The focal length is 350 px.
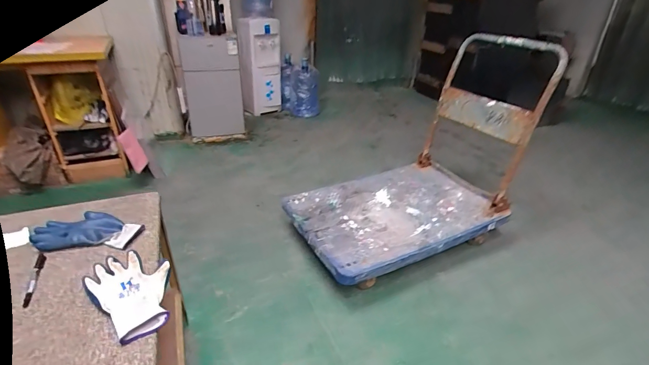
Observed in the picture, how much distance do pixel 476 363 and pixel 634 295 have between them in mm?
836

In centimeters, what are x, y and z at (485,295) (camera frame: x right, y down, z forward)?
(60.9, 42.9, 133.9)

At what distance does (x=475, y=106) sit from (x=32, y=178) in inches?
87.21

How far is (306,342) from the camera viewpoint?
1.15m

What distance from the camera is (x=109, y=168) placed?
1942 millimetres

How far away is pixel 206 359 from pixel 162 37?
75.12 inches

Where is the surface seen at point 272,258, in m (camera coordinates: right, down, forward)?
(-0.219, 0.318, 1.482)

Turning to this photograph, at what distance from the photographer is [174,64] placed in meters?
2.27

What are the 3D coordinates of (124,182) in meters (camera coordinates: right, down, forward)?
(-1.124, -0.001, 1.983)

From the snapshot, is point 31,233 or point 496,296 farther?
point 496,296

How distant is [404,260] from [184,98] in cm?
186.1

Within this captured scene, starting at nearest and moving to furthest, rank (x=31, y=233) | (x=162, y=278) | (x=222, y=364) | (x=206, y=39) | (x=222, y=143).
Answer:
(x=162, y=278) → (x=31, y=233) → (x=222, y=364) → (x=206, y=39) → (x=222, y=143)

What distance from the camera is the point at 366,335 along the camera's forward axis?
3.889ft

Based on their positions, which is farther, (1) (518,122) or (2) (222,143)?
(2) (222,143)

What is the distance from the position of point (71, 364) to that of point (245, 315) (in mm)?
756

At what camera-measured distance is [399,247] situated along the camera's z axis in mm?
1360

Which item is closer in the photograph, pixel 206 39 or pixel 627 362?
pixel 627 362

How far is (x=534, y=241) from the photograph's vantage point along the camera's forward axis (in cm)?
165.0

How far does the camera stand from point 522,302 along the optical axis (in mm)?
1311

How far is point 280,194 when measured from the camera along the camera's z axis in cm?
200.7

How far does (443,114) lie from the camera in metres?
1.80

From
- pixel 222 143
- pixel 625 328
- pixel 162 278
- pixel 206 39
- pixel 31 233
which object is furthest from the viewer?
pixel 222 143

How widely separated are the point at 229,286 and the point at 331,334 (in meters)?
0.44
